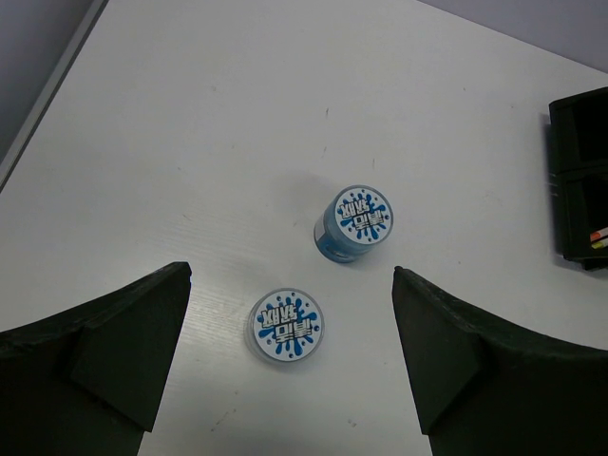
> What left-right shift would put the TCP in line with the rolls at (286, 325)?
0.01 metres to the left.
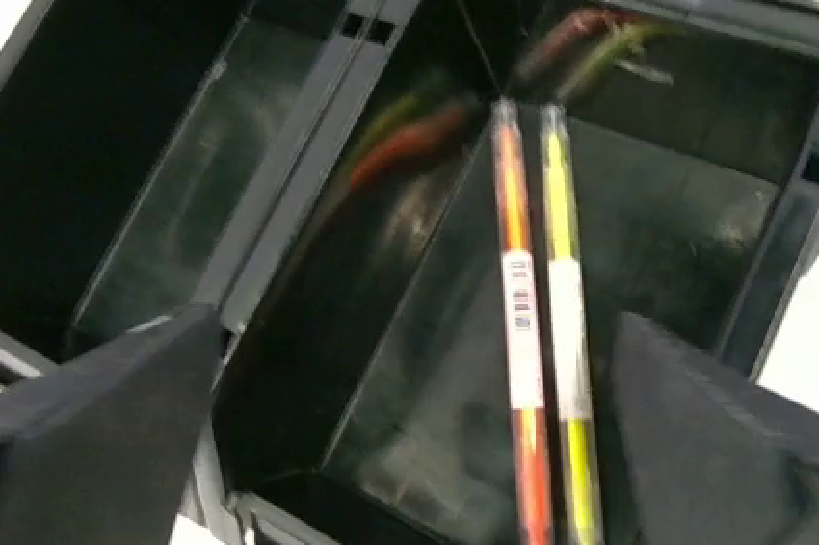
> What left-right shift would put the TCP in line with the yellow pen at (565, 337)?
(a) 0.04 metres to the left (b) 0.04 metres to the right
b
